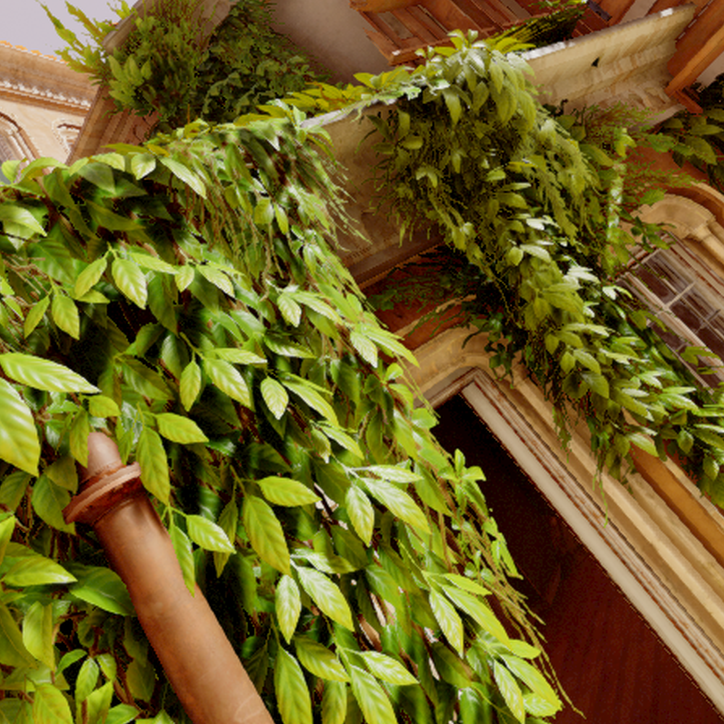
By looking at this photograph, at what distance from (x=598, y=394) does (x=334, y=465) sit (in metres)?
1.57

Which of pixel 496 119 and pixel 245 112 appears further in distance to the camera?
pixel 245 112

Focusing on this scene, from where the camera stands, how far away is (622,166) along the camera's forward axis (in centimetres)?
354

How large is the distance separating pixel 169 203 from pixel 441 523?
1461 mm

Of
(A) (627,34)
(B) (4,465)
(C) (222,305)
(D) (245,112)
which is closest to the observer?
(B) (4,465)

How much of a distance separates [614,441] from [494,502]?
23.0 ft

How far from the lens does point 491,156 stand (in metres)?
2.65

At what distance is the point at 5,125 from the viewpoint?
781cm

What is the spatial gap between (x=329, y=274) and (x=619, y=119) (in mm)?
2890

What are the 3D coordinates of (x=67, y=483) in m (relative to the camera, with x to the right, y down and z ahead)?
(-0.78, 0.32, 1.34)

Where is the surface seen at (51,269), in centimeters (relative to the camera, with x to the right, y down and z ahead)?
(-97, -29, 151)

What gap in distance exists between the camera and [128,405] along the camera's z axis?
58.4 inches

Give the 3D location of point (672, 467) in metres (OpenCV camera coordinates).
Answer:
(1.51, 0.50, 2.74)

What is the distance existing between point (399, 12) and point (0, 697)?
172 inches

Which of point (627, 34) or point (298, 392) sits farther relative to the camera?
point (627, 34)

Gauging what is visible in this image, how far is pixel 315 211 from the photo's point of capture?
6.42 ft

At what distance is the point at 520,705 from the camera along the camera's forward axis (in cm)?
162

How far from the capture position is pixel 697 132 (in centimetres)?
399

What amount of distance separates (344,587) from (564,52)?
3205 mm

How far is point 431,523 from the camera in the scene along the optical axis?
6.00 feet

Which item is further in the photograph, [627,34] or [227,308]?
[627,34]

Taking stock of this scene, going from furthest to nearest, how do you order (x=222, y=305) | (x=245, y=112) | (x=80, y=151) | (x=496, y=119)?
(x=80, y=151), (x=245, y=112), (x=496, y=119), (x=222, y=305)

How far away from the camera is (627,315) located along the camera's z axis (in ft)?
9.73
